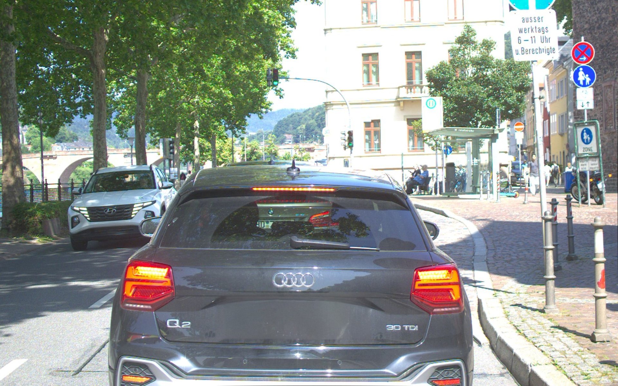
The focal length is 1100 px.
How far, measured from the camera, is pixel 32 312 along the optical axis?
11.9m

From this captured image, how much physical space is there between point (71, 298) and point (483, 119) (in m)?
32.3

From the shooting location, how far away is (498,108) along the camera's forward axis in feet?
142

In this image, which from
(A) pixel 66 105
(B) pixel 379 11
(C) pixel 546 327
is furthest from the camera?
(B) pixel 379 11

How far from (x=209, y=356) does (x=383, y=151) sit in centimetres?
6451

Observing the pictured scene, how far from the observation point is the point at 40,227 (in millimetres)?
26796

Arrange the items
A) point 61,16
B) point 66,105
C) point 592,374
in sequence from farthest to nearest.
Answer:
1. point 66,105
2. point 61,16
3. point 592,374

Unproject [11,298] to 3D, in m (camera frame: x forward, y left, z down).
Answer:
(13.31, 3.56, 1.32)

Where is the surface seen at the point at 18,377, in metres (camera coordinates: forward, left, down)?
(8.05, 2.11, 1.36)

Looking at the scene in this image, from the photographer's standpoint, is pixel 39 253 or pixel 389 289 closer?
pixel 389 289

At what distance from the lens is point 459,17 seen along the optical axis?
68268 mm

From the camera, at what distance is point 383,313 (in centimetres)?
488

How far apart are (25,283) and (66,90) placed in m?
33.9

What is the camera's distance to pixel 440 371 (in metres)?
4.88

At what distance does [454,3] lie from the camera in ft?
224

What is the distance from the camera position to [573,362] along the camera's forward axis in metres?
7.48

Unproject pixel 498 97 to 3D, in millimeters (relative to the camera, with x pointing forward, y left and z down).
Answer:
(42973, -7465, -3528)

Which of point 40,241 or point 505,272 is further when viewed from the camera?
point 40,241

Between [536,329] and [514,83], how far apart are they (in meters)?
34.8

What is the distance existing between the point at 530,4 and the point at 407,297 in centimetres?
668

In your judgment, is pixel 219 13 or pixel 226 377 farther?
pixel 219 13

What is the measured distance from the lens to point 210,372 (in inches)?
194

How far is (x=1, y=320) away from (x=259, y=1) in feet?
81.6
